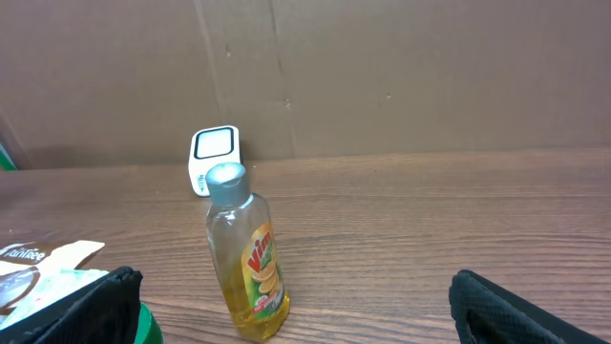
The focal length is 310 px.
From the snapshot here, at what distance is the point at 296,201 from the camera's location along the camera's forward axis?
1.633ft

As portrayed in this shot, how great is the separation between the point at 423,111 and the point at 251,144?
351mm

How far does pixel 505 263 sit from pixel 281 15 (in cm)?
49.7

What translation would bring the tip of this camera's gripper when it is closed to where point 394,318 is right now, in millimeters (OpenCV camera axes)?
(85, 102, 190)

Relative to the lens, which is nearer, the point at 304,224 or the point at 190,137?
the point at 304,224

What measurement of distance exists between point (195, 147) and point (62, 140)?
48.3 centimetres

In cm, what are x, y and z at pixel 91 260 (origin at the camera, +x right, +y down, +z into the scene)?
(-29.2, 12.4, 42.3)

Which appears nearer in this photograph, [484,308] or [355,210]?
[484,308]

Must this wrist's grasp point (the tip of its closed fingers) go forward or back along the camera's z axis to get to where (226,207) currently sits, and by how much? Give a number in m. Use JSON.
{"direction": "forward", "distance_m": 0.138}

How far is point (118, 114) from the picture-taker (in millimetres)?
713

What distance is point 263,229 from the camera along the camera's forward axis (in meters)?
0.254

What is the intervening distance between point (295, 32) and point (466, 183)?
0.383m

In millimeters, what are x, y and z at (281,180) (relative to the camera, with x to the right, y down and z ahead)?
(-40, 18, 574)

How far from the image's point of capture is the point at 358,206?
45.7cm

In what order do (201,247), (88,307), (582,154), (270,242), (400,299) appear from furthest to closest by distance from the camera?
(582,154) > (201,247) > (400,299) > (270,242) > (88,307)

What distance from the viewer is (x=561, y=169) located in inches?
18.81

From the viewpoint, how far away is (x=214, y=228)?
9.32 inches

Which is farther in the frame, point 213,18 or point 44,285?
point 213,18

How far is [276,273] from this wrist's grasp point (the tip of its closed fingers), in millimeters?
196

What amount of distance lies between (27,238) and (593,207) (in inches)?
32.45

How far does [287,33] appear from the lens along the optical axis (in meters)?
0.552

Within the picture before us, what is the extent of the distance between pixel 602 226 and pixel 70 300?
0.493 meters

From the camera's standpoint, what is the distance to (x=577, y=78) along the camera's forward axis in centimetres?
49.2

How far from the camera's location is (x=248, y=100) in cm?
62.5

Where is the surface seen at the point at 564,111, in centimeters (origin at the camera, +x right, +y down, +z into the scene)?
(44.2, -9.9, 51.7)

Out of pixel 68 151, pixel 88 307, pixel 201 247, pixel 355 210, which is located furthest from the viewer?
pixel 68 151

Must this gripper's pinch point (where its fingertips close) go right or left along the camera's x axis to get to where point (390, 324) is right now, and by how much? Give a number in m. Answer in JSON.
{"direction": "right", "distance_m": 0.080}
